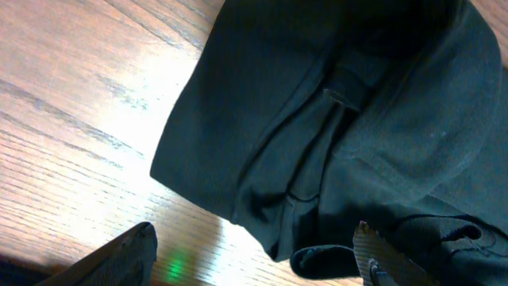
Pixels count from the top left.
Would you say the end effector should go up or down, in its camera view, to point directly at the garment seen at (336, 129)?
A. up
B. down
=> A
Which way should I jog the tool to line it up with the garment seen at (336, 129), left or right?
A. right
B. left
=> A
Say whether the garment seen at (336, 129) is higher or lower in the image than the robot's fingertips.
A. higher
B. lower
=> A
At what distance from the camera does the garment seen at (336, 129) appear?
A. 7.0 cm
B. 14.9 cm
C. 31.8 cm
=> B
